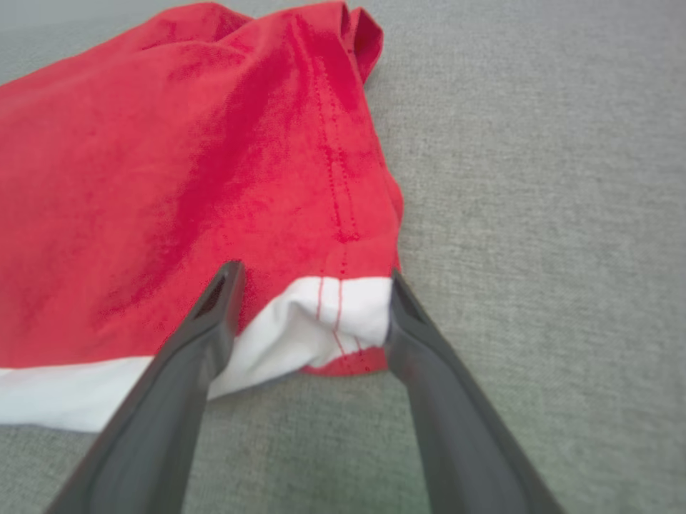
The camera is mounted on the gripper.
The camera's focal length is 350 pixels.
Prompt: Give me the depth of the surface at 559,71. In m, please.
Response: approx. 0.171 m

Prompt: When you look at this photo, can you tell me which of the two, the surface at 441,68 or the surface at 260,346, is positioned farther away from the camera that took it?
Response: the surface at 441,68

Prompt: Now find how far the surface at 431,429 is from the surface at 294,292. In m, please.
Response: approx. 0.047 m

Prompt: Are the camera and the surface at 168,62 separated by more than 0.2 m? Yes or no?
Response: no

